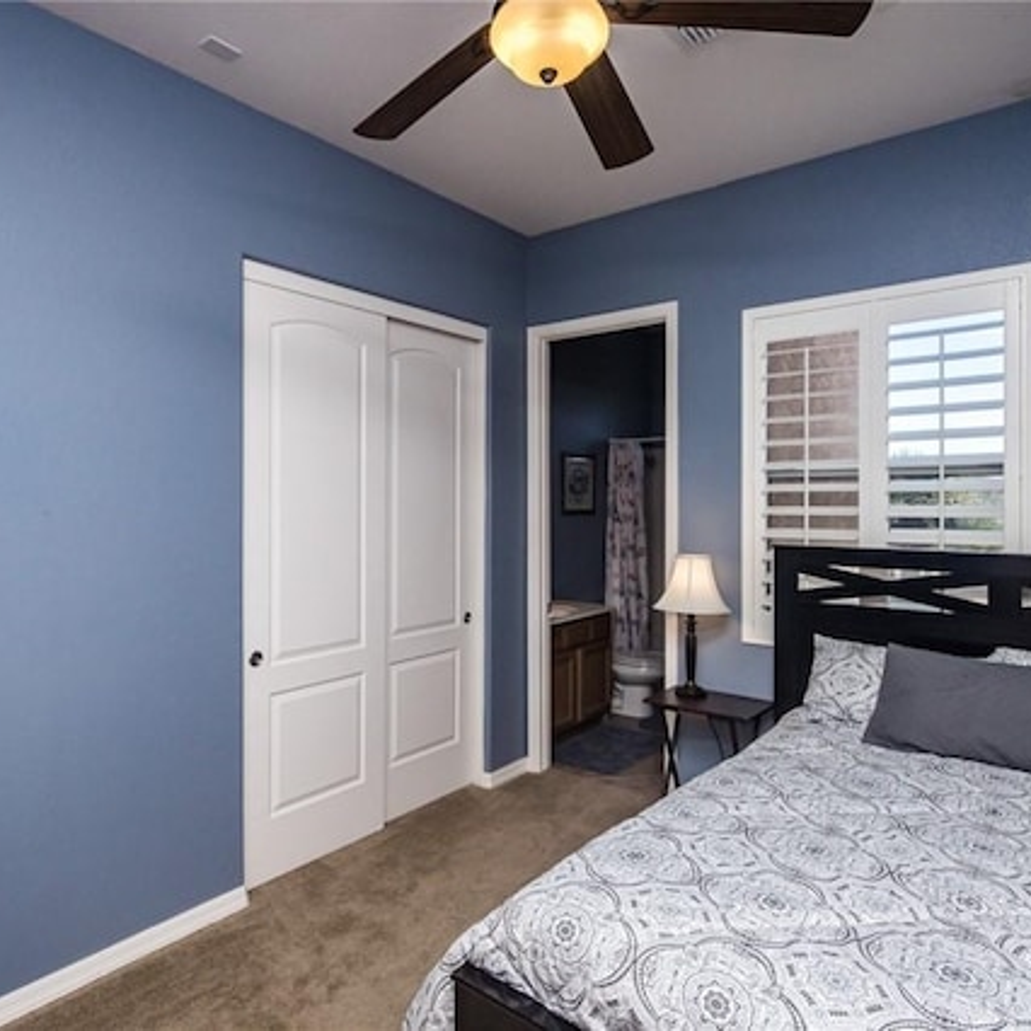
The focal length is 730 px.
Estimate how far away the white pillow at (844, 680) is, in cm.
256.4
